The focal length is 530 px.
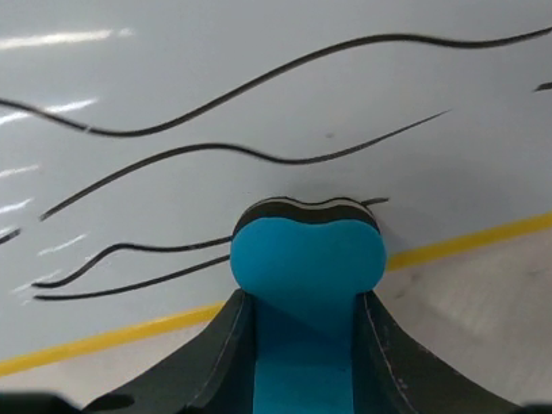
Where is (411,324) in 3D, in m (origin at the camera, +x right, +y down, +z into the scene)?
(0.051, 0.044, 0.191)

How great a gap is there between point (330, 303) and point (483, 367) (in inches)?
3.06

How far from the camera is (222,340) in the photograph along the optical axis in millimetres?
104

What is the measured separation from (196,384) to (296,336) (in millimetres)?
58

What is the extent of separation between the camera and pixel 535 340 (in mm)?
172

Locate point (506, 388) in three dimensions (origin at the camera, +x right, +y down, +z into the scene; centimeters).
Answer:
(7.9, 6.2, 17.2)

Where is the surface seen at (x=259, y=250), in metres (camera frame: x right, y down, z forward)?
(-0.004, 0.011, 0.131)

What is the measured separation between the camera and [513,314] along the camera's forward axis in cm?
17.7

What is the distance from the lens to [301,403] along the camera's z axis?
0.138 m

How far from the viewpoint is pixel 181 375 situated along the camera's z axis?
0.286ft

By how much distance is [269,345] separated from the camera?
0.131m

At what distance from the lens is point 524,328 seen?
0.175 m

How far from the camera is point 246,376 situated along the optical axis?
0.106 m

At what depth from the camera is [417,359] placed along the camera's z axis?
9.1 cm
